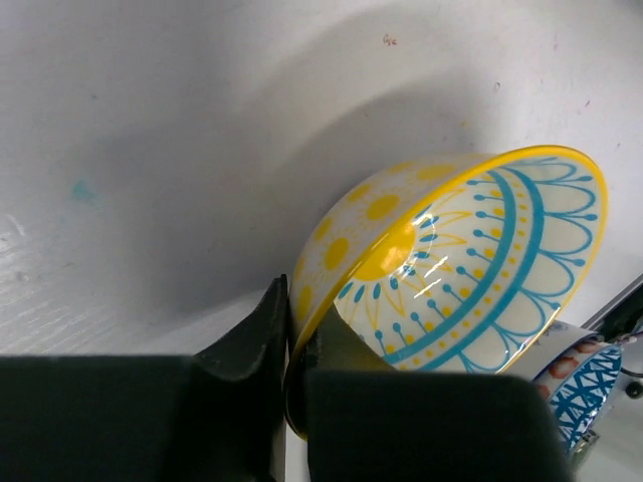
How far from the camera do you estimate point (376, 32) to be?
0.396 ft

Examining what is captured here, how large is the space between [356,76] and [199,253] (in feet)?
0.247

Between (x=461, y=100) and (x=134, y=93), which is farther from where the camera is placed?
(x=461, y=100)

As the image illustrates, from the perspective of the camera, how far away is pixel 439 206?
0.155 metres

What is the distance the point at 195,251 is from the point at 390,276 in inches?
3.37

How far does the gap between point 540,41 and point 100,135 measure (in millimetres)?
170

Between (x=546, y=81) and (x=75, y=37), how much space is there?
18.4 centimetres

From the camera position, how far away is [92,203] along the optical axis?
10.2 cm

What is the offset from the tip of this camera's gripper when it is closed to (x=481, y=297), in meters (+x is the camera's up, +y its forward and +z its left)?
(-0.006, 0.021, -0.076)

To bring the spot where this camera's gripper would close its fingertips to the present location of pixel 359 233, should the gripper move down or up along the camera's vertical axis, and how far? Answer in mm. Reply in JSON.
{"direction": "up", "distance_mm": 20}

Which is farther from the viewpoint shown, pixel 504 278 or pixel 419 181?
pixel 504 278

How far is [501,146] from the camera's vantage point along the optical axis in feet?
0.599

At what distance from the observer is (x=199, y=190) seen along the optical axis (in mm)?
116

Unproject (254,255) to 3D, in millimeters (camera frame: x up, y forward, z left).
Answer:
(-4, 138, 23)

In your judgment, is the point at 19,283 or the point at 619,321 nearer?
the point at 19,283

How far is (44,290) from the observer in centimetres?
10.6

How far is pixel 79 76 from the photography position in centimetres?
8.7

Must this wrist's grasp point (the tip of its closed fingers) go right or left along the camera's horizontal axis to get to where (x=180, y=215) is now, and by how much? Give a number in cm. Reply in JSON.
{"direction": "left", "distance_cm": 3.5}

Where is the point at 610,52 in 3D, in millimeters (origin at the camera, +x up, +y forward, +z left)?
(94, 193, -144)

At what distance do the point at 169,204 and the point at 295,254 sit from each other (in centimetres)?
5.2

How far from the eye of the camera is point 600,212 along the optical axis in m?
0.129

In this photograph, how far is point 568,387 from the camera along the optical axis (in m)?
0.203

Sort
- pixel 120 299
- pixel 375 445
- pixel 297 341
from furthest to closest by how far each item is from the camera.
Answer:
pixel 120 299 → pixel 297 341 → pixel 375 445

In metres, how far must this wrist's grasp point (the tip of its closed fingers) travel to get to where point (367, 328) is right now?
0.038

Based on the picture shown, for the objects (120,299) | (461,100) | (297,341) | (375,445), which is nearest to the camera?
(375,445)

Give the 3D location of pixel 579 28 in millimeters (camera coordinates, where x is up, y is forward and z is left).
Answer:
(95, 171, -114)

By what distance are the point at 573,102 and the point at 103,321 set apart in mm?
230
